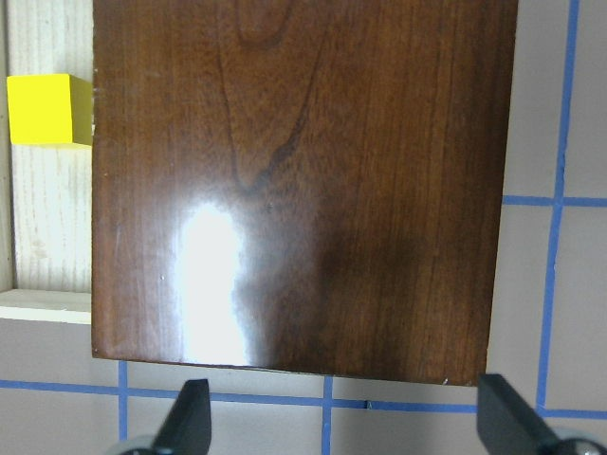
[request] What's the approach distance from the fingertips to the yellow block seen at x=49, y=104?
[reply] 21.0 cm in the pointing direction.
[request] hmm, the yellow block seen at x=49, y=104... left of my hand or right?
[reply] Left, as far as I can tell.
